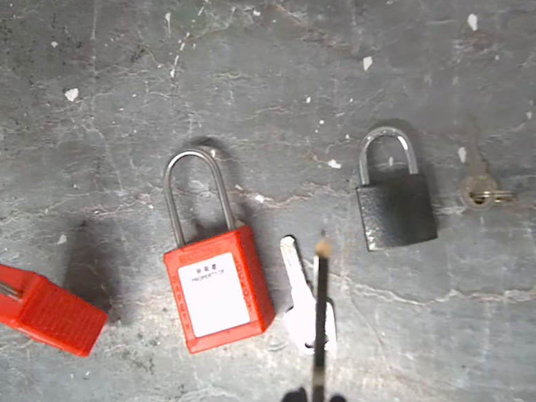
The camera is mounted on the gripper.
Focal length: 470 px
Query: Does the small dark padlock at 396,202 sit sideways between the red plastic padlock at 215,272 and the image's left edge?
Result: No.
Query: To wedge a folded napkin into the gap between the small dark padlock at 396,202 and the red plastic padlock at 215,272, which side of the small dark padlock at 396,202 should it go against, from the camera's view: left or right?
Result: Left.
